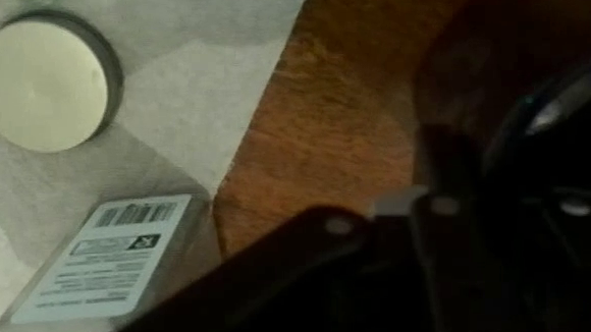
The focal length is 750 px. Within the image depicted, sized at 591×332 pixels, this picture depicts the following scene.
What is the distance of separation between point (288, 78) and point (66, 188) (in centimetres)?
8.3

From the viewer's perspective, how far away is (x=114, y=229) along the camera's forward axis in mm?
224

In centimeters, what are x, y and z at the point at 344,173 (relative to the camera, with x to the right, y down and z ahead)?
(1.6, 0.2, 24.4)

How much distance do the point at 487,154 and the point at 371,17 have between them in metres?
0.089

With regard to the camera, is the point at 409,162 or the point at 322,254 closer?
the point at 322,254

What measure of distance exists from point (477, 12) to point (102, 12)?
0.372ft

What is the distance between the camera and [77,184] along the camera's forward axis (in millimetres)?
251

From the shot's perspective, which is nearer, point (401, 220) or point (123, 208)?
point (401, 220)

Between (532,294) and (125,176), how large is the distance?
0.154 metres

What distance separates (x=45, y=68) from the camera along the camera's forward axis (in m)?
0.227

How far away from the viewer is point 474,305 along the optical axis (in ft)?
0.314

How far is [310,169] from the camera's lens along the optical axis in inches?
9.63

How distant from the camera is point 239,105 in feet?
0.779

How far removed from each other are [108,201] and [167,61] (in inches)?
2.07

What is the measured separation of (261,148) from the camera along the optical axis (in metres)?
0.243

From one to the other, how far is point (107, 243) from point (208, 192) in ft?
0.141

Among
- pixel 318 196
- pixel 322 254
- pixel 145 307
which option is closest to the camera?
pixel 322 254

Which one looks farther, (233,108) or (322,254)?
(233,108)

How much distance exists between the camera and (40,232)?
25.7 centimetres

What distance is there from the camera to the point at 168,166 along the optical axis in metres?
0.247

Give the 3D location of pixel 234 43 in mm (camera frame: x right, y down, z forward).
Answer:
(-19, -38, 230)

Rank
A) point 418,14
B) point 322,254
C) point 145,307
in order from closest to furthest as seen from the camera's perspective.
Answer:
point 322,254 < point 145,307 < point 418,14

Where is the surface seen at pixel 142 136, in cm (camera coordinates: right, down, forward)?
(-4.9, -1.0, 24.3)
